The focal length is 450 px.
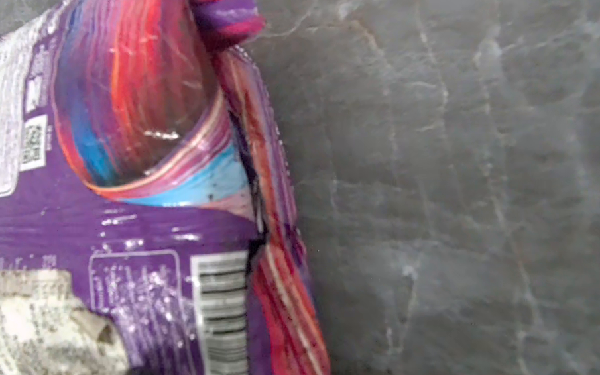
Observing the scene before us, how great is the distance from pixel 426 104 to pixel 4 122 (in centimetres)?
10.8

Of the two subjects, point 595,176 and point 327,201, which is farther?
point 327,201

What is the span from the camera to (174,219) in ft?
0.290

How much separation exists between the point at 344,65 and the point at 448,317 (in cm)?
5.7

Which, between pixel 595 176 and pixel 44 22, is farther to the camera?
pixel 44 22

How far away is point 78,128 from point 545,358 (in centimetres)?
10.2

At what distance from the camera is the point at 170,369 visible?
0.299ft

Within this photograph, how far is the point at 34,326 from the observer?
111 mm

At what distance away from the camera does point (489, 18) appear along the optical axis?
98mm

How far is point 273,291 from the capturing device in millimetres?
92

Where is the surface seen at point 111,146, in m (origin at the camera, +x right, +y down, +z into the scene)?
(-0.041, -0.008, 0.093)

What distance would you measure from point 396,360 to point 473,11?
0.071 m

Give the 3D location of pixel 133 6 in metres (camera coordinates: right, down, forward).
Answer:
(-0.036, -0.037, 0.090)

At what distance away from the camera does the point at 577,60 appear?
91 millimetres

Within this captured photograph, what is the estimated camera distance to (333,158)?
111 mm

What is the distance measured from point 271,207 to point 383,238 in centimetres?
2.6

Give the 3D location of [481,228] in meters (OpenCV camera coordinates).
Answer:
(0.035, 0.007, 0.096)

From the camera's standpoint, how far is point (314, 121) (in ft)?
0.372

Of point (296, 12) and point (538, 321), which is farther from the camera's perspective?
point (296, 12)

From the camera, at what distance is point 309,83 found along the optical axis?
0.376 ft

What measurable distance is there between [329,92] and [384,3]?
2.3 cm
